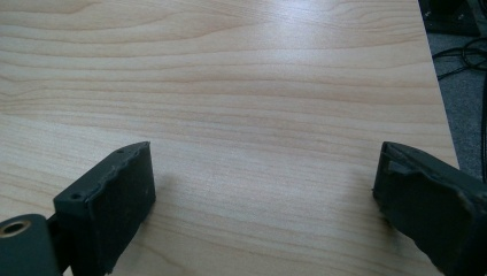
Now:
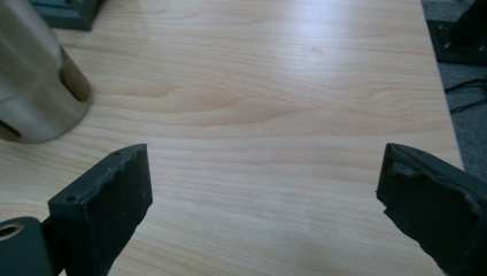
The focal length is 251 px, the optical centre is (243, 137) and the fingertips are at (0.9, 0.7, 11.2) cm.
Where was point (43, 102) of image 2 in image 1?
out of view
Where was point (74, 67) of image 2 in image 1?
out of view
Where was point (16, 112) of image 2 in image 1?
out of view
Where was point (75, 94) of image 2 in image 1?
out of view
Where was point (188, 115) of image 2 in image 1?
[107, 32]
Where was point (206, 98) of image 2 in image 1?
[130, 13]
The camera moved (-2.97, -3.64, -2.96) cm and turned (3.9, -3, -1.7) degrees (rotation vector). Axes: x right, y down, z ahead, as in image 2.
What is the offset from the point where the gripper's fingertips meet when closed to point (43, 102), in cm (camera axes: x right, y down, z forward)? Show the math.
Same point in image 1: out of view, so can't triangulate
Depth ≈ 14.9 cm
Right of the camera = (x - centre x) × depth / focal length = (43 - 243) × 14.9 / 251 = -11.9 cm
Down from the camera = (y - centre y) × depth / focal length = (102 - 137) × 14.9 / 251 = -2.1 cm
From the fingertips = (right, down, depth) - fingertips = (-11.9, -2.1, 14.9) - (0.9, 0.7, 11.2) = (-12.8, -2.8, 3.7) cm
Would closing now pinch that exact spot? no
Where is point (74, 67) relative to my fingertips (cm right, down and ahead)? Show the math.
Same point in image 1: out of view, so can't triangulate
Depth ≈ 16.9 cm
Right of the camera = (x - centre x) × depth / focal length = (74 - 243) × 16.9 / 251 = -11.4 cm
Down from the camera = (y - centre y) × depth / focal length = (67 - 137) × 16.9 / 251 = -4.7 cm
From the fingertips = (right, down, depth) - fingertips = (-11.4, -4.7, 16.9) - (0.9, 0.7, 11.2) = (-12.3, -5.4, 5.7) cm
Would closing now pinch that exact spot? no
